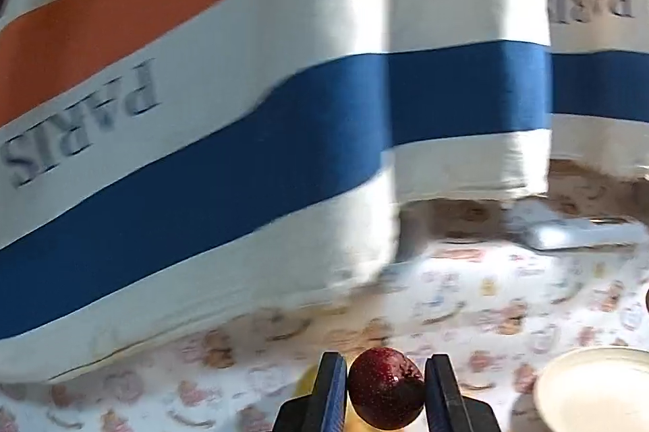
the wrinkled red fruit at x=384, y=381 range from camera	11.9 cm.
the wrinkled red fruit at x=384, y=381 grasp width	2.6 cm.
